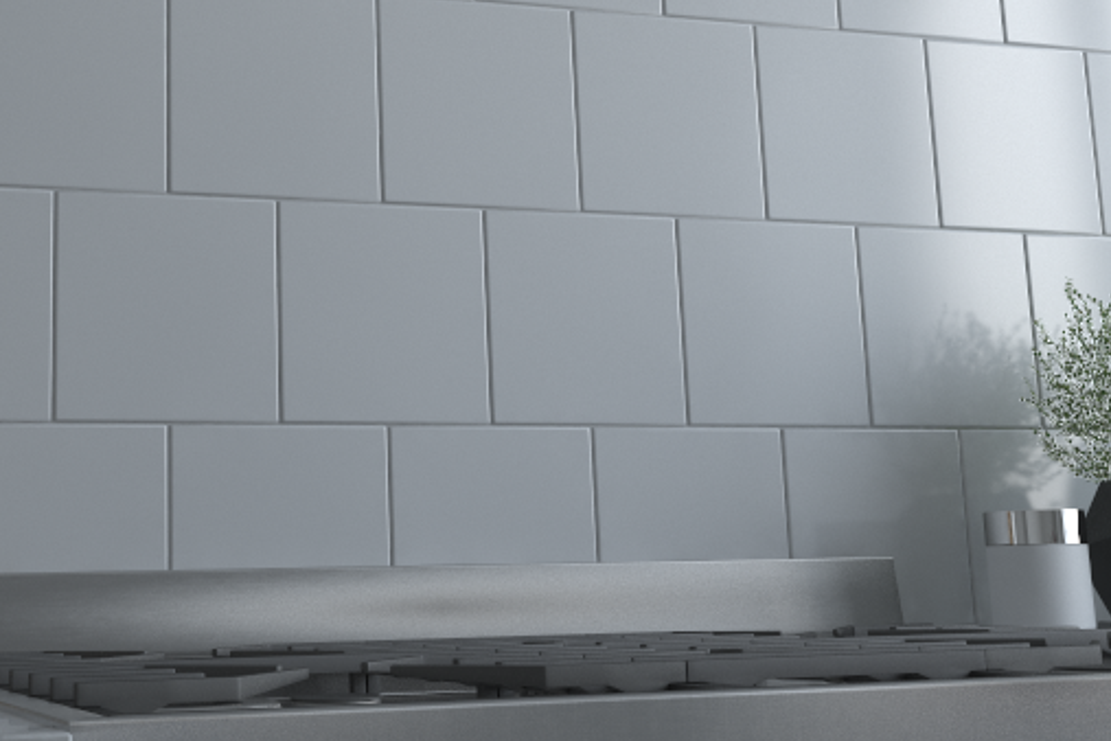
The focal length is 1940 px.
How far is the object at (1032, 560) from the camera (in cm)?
145.9
